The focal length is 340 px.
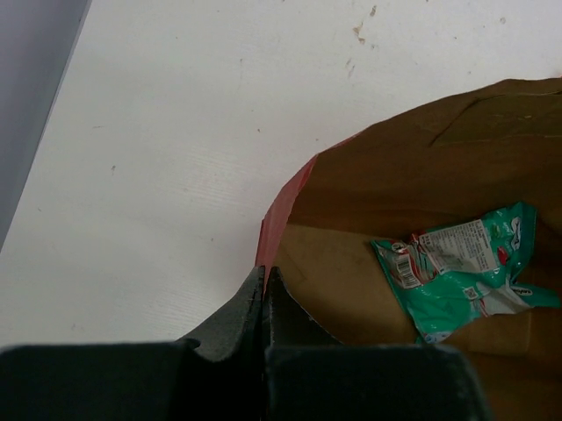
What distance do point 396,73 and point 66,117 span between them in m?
0.369

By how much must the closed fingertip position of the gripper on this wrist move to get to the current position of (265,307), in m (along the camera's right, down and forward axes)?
(0.002, 0.005, -0.043)

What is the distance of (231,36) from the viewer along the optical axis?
383 mm

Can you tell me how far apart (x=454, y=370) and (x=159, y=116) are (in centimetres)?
38.7

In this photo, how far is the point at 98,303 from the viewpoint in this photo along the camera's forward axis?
34.5cm

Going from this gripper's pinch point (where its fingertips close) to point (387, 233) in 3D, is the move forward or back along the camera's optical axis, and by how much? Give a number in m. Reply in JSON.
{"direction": "forward", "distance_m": 0.198}

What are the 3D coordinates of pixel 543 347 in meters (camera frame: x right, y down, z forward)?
(0.247, 0.129, 0.325)

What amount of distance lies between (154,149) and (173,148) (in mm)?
20

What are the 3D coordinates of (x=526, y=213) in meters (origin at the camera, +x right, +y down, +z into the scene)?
(0.212, 0.000, 0.300)

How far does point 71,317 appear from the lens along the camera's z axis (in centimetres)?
34.1

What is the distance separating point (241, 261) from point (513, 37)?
1.396 ft

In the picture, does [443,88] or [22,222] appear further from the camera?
[443,88]

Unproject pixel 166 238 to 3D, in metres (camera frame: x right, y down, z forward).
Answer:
(-0.126, 0.026, 0.357)

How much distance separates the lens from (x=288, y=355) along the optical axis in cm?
3.6

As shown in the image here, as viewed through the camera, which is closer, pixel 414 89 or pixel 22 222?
pixel 22 222

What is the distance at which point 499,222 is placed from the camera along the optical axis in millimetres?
305

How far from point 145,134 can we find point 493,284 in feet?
1.252

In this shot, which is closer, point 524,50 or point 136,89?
point 136,89

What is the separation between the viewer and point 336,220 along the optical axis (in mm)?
332

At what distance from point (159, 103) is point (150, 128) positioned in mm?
30

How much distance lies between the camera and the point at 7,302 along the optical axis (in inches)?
13.30

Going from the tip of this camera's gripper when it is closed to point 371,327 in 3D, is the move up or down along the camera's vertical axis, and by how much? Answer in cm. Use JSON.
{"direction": "down", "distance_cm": 9.0}

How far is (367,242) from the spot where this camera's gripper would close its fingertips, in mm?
223

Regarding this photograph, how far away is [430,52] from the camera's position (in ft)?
1.325

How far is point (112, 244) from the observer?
0.351 meters
